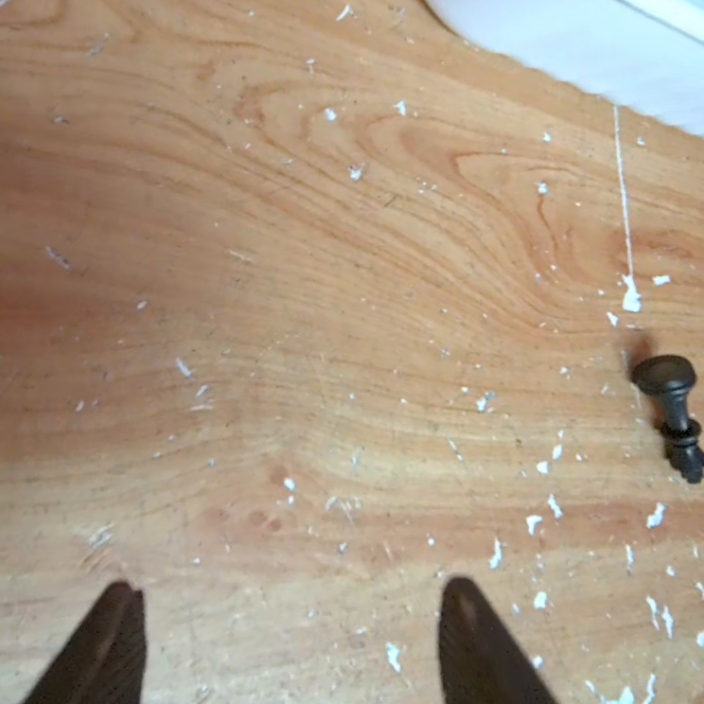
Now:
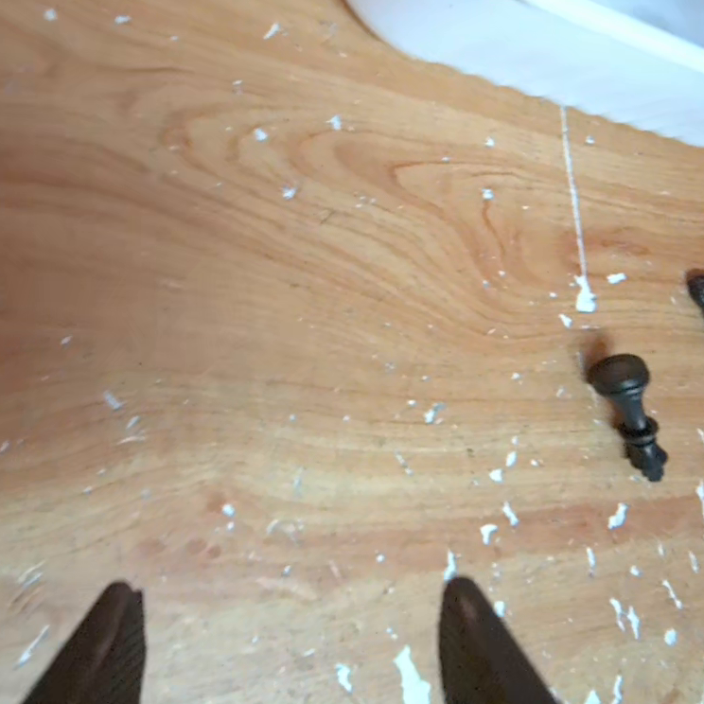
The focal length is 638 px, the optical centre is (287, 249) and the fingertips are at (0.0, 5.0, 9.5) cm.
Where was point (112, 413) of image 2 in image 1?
[182, 381]
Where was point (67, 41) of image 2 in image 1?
[151, 9]
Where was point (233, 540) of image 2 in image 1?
[293, 514]
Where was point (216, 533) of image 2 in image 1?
[277, 506]
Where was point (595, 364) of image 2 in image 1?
[639, 363]
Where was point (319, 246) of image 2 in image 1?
[382, 229]
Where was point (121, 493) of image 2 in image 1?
[189, 460]
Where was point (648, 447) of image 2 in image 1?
[689, 448]
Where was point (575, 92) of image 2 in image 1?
[632, 91]
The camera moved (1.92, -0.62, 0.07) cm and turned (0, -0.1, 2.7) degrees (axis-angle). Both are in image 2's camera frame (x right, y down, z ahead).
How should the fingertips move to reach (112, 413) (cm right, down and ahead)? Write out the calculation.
In image 1: (182, 381)
Lens distortion: small
With the camera's turn undone = (182, 381) rotated by (0, 0.1, -2.7) degrees = (189, 386)
Parallax in x = 189 - 112 = 77 px
Pixels from centre = 189 - 287 = -98 px
Depth = (focal length * move right - pixels from centre * move ahead) / parallax = (638 * 1.92 - (-98) * 0.07) / 77 = (1224.96 - (-6.86)) / 77 = 1231.82 / 77 = 16.0 cm
Right of the camera: about -4.4 cm
Down from the camera: about 3.9 cm
From the fingertips = (right, down, depth) - fingertips = (-4.4, 3.9, 16.0) - (0.0, 5.0, 9.5) = (-4.4, -1.1, 6.5) cm
Would closing now pinch that exact spot? no
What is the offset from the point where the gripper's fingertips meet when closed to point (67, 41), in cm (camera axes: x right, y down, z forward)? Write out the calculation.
In image 1: (151, 9)
Lens distortion: small
With the camera's turn undone = (151, 9) rotated by (0, 0.1, -2.7) degrees = (141, 16)
Parallax in x = 141 - 67 = 74 px
Pixels from centre = 141 - 287 = -146 px
Depth = (focal length * move right - pixels from centre * move ahead) / parallax = (638 * 1.92 - (-146) * 0.07) / 74 = (1224.96 - (-10.22)) / 74 = 1235.18 / 74 = 16.7 cm
Right of the camera: about -5.7 cm
Down from the camera: about -5.1 cm
From the fingertips = (right, down, depth) - fingertips = (-5.7, -5.1, 16.7) - (0.0, 5.0, 9.5) = (-5.7, -10.1, 7.2) cm
Would closing now pinch that exact spot? no
